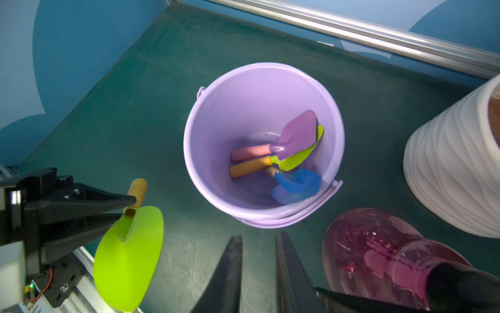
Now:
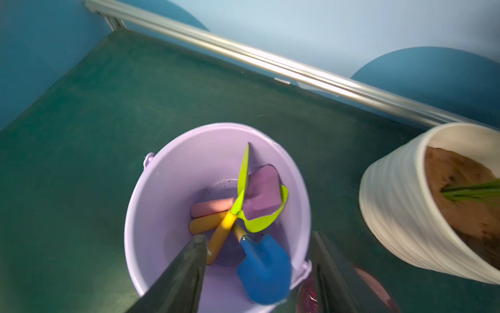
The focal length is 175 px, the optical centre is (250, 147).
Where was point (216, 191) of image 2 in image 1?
[253, 142]
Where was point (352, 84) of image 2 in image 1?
[409, 37]
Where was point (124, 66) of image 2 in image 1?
[178, 35]
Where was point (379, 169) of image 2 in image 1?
[430, 125]
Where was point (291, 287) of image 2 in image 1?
[319, 193]
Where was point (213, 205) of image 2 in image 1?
[251, 149]
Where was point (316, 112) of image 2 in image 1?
[362, 74]
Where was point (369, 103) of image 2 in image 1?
[428, 59]
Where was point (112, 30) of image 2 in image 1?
[168, 4]
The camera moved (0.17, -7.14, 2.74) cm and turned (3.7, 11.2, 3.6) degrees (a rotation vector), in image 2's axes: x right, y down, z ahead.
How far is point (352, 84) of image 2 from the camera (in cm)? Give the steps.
Match in image 1: (409, 37)
Lens distortion: small, but non-square pixels can throw off triangulation
Depth ≈ 42.7 cm
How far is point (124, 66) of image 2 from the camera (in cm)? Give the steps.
Match in image 1: (178, 35)
Lens distortion: small, but non-square pixels can throw off triangulation
Depth ≈ 53.0 cm
